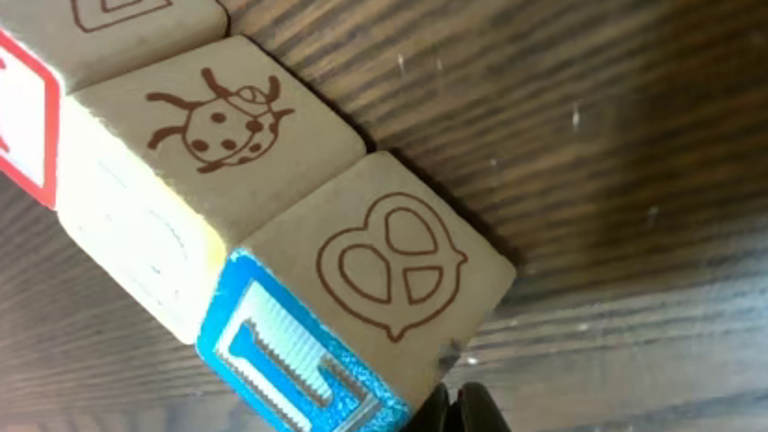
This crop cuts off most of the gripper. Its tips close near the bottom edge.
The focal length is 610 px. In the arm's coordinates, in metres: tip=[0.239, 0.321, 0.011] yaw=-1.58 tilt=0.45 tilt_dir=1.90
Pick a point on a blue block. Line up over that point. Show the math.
Blue block: pixel (270, 347)
Spot straight below the gripper: (495, 328)
Gap right in the picture ~ -0.021 m
Gap up in the picture ~ 0.018 m, after correcting for the viewing angle (in raw pixels, the point is below the landing spot)
Picture right, in the arm's axes = (cos(yaw), sin(yaw)) = (cos(-1.58), sin(-1.58)) = (-0.009, -1.000)
Picture up, in the arm's axes = (-sin(yaw), cos(yaw)) = (1.000, -0.009)
Move = gap right * picture right + gap up * picture up = -0.021 * (-0.009, -1.000) + 0.018 * (1.000, -0.009) = (0.018, 0.021) m
Target = tip + move = (0.239, 0.321) + (0.018, 0.021) = (0.257, 0.342) m
Distance to move = sqrt(0.018**2 + 0.021**2) = 0.028 m
Lined up before the move (within 0.02 m)? 0.028 >= 0.02, so no
